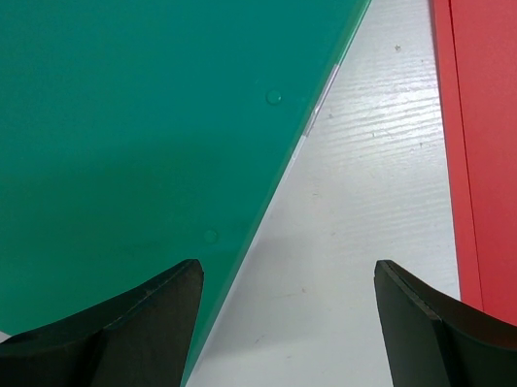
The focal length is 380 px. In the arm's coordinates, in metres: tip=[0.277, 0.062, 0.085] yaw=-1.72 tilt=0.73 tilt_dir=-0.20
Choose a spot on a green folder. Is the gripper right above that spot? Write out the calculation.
Green folder: pixel (151, 112)
Where the gripper would land: (285, 231)
Error right in the image: about -0.072 m
Error up in the image: about 0.069 m
Image right, in the arm's axes = (cos(yaw), sin(yaw)) = (cos(-1.72), sin(-1.72)) = (-0.149, -0.989)
Image up, in the arm's axes = (-sin(yaw), cos(yaw)) = (0.989, -0.149)
Move = error right * image right + error up * image up = -0.072 * (-0.149, -0.989) + 0.069 * (0.989, -0.149) = (0.079, 0.061) m
Target = tip + move = (0.277, 0.062) + (0.079, 0.061) = (0.356, 0.123) m
Distance to move = sqrt(0.079^2 + 0.061^2) = 0.100 m
Lined up (within 0.02 m)? 0.100 >= 0.02, so no
